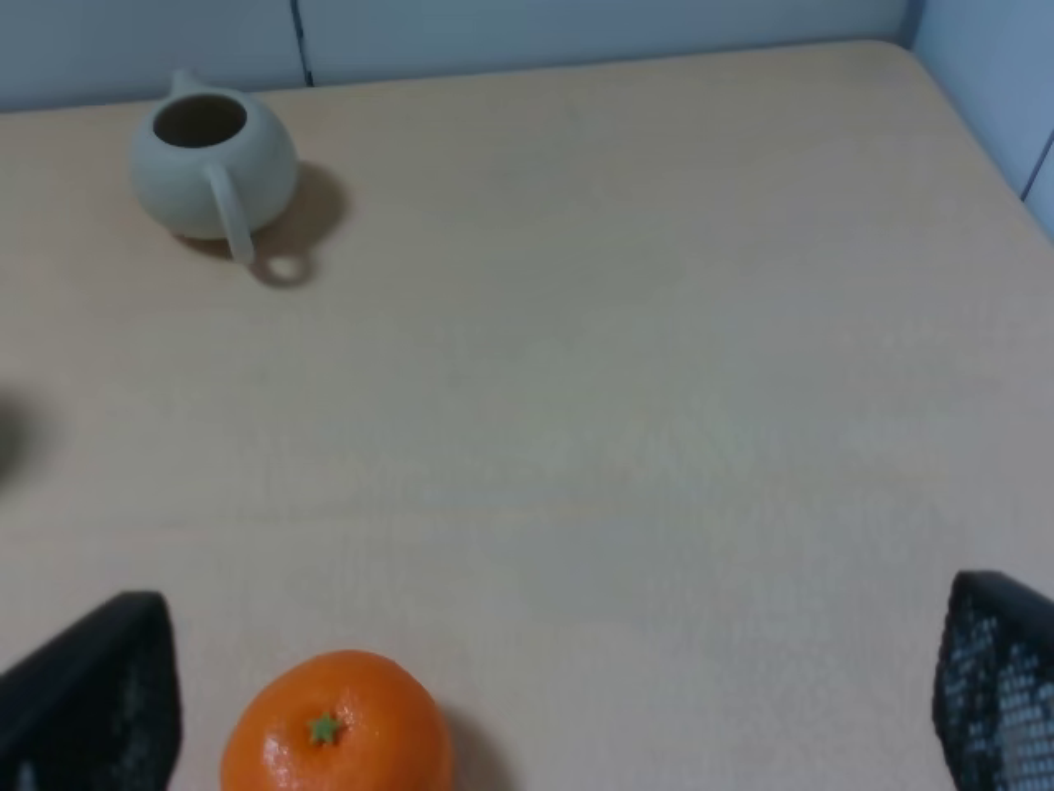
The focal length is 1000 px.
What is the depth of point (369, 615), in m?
0.411
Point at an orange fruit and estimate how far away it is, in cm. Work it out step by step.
Location: (346, 724)
Endpoints: (239, 720), (443, 720)
Span in the image = 443 - 239 = 204 px
Physical span ≈ 6.8 cm
Distance = focal length * physical span / span in the image = 1000 * 6.8 / 204 = 33.3 cm
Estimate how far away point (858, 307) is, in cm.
51.6
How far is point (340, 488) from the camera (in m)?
0.451
